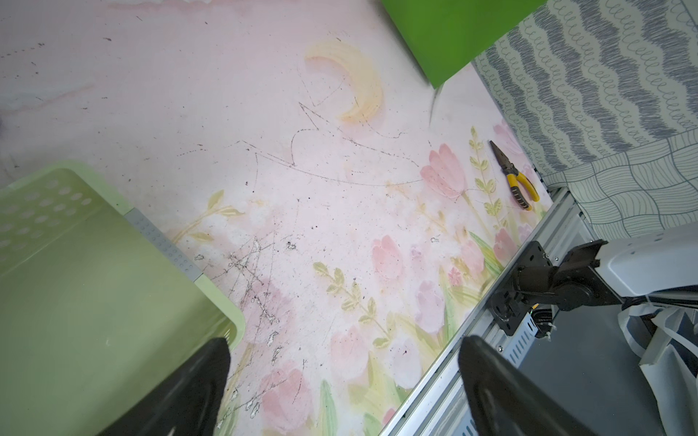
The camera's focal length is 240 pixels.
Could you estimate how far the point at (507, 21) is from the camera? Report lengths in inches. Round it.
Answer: 15
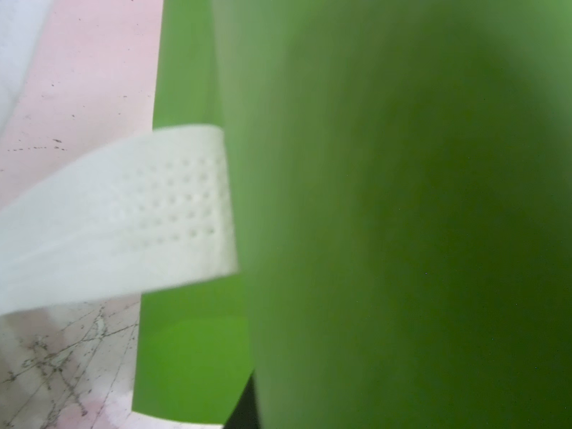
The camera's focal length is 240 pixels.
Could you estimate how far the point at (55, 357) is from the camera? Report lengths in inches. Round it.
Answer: 7
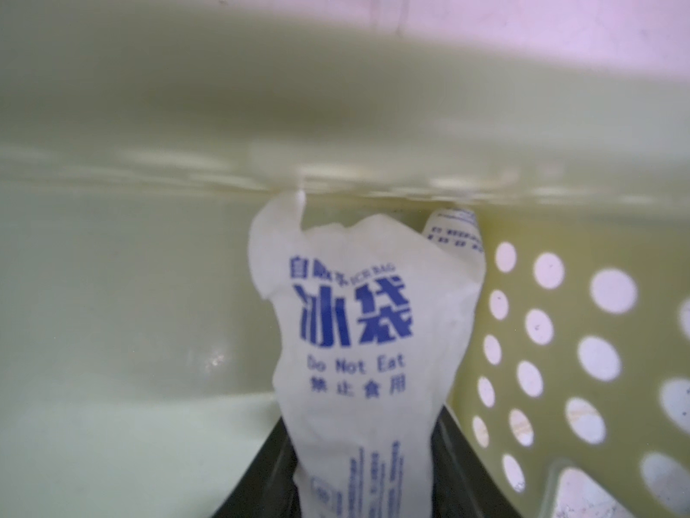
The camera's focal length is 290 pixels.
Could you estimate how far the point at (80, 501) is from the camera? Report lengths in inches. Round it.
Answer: 4
